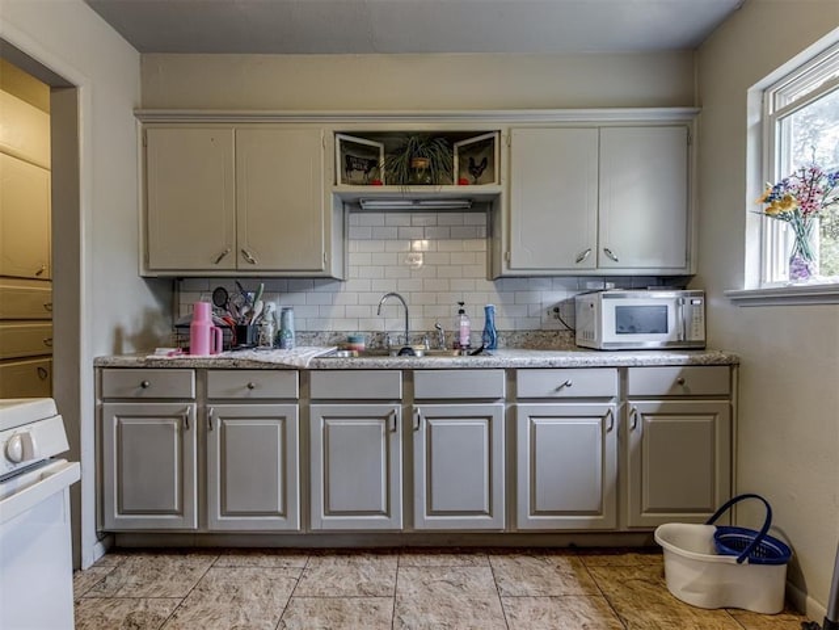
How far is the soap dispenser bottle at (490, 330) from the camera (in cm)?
270.5
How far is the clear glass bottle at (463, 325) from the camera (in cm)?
273.8
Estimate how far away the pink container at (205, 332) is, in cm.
230.9
